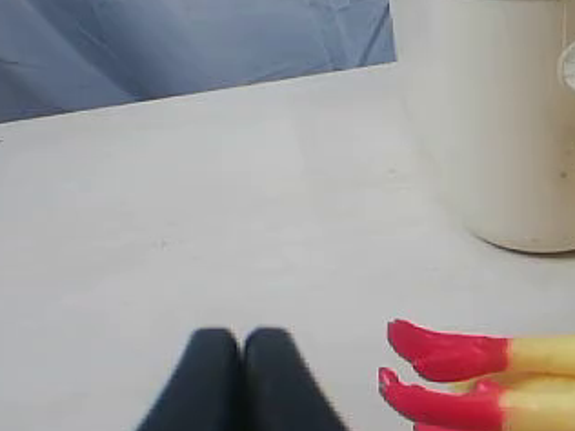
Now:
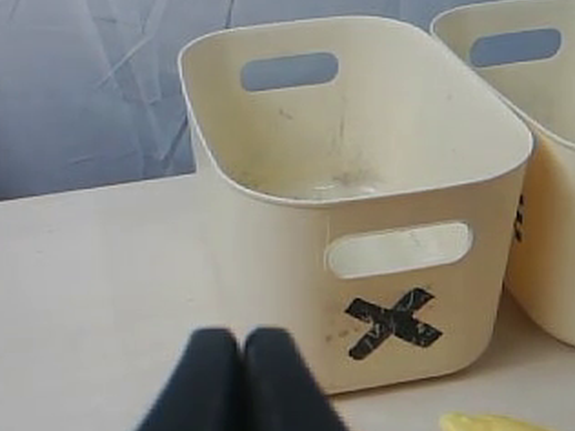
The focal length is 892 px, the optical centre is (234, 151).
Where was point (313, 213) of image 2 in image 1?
[546, 6]
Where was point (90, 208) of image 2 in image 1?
[279, 96]
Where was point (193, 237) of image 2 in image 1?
[392, 116]
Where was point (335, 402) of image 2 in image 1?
[571, 260]
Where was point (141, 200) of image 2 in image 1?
[333, 88]
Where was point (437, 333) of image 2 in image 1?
out of view
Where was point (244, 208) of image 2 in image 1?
[459, 13]
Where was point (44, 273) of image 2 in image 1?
[233, 152]
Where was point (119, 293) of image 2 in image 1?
[313, 167]
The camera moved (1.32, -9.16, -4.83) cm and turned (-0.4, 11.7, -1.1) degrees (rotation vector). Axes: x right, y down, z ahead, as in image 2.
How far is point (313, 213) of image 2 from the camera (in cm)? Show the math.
Match in image 1: (546, 6)
Lens distortion: small
Without the rotation = (546, 6) rotated by (0.4, -11.7, 1.1) degrees = (356, 11)
Disparity in y = 11 - 213 = -202 px
Pixels from centre = 11 - 151 = -140 px
Depth = (focal length · move down - pixels from centre · move ahead) / disparity = (892 · (-9.16) - (-140) · (-4.83)) / (-202) = (-8170.72 - 676.2) / (-202) = -8846.92 / (-202) = 43.8 cm
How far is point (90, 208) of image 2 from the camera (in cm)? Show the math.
Match in image 1: (279, 96)
Lens distortion: small
Without the rotation = (279, 96) rotated by (0.4, -11.7, 1.1) degrees = (97, 88)
Disparity in y = 88 - 208 = -120 px
Pixels from centre = 88 - 151 = -63 px
Depth = (focal length · move down - pixels from centre · move ahead) / disparity = (892 · (-9.16) - (-63) · (-4.83)) / (-120) = (-8170.72 - 304.29) / (-120) = -8475.01 / (-120) = 70.6 cm
